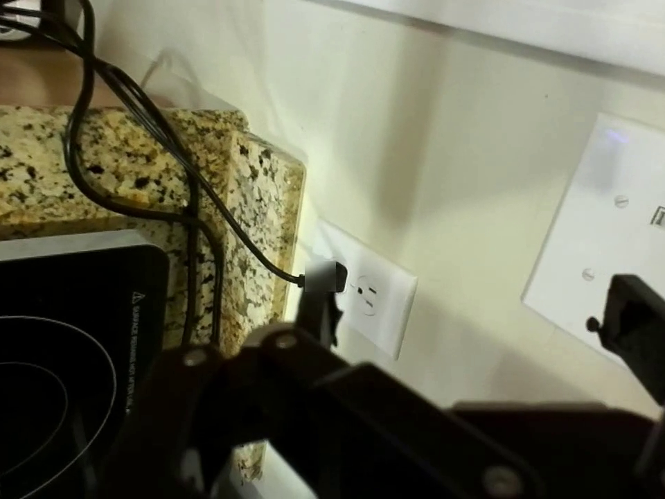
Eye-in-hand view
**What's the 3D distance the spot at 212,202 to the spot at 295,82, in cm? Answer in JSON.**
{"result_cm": 16.1}

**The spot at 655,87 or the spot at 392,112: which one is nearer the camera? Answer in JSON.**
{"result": "spot at 655,87"}

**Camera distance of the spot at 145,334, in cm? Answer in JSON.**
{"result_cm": 50.0}

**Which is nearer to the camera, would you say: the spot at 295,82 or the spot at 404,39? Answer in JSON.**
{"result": "spot at 404,39"}

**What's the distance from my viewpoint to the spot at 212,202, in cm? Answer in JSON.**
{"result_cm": 55.3}

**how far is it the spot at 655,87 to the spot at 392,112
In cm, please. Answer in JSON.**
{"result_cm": 18.4}

